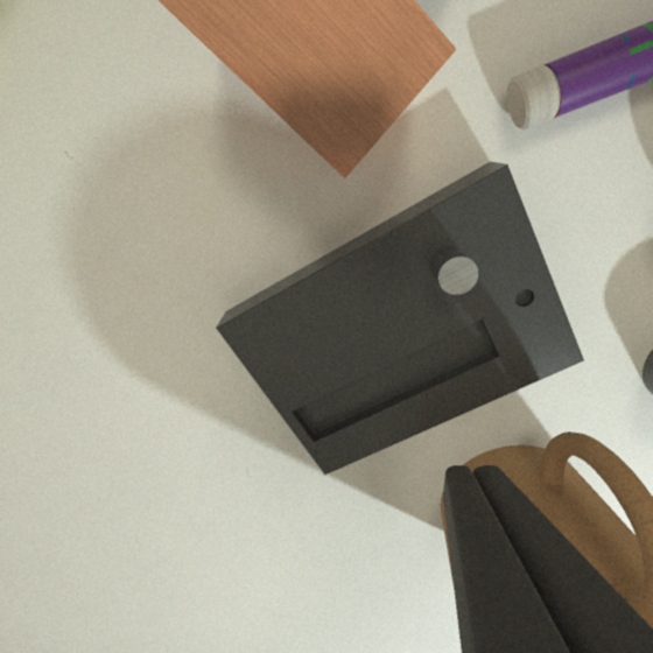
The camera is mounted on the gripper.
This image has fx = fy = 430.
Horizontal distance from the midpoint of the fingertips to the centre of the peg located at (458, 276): 3.3 cm
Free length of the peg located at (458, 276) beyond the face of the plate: 1.6 cm
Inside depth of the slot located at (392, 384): 0.6 cm
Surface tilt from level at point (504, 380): 0 degrees
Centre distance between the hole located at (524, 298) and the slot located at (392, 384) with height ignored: 6.5 cm
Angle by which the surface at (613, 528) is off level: 85 degrees
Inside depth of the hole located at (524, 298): 0.3 cm
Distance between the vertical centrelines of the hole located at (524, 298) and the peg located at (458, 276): 3.5 cm
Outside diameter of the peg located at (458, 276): 1.4 cm
